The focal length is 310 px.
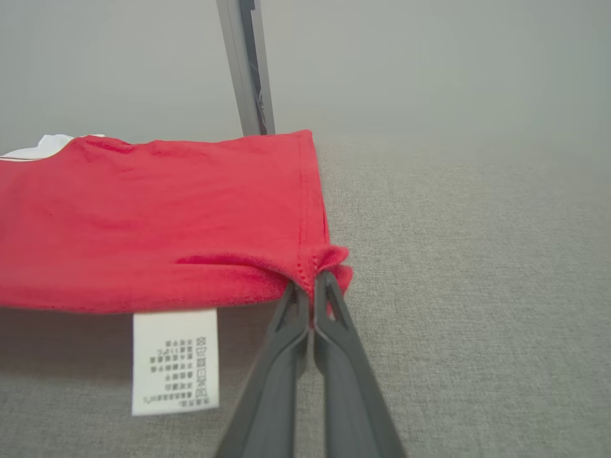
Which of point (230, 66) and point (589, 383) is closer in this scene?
point (589, 383)

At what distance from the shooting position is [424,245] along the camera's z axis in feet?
0.695

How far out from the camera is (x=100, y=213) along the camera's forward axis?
240 mm

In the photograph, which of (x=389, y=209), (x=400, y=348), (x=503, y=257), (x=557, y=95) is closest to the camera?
(x=400, y=348)

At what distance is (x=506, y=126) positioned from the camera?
59.4 centimetres

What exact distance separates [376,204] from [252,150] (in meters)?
0.145

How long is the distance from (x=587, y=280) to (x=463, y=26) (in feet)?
1.645

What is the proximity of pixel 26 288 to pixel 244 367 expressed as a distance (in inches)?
3.95

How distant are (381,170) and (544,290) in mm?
163

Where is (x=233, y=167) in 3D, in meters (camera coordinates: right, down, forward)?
(-0.065, -0.055, 0.287)

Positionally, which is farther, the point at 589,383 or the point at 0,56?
the point at 0,56

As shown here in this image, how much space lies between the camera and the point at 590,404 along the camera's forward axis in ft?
0.421

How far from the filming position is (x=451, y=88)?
0.572 meters

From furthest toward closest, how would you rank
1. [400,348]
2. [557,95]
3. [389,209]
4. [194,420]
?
1. [557,95]
2. [389,209]
3. [400,348]
4. [194,420]

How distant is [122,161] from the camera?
12.05 inches

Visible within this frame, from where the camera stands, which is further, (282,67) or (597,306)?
(282,67)

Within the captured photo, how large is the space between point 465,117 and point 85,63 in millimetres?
714

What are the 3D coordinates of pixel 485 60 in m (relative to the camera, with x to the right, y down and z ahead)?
(0.302, -0.284, 0.542)

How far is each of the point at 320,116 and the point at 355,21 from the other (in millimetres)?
161

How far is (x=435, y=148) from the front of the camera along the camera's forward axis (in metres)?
0.327

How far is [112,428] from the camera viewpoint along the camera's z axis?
0.428ft

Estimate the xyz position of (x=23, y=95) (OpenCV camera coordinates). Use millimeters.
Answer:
(-569, -269, 635)

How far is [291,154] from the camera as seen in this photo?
0.313 meters
